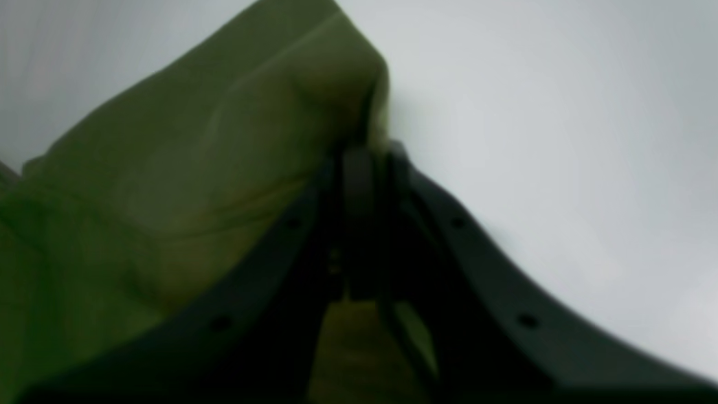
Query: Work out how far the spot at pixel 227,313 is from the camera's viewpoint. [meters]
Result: About 0.060 m.
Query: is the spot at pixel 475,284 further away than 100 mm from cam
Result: no
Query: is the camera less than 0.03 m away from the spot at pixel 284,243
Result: no
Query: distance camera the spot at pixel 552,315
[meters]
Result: Depth: 0.057 m.
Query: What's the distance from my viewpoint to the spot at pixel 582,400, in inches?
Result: Around 1.5 in.
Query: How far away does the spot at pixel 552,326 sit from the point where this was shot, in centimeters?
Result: About 5.5 cm from the camera.
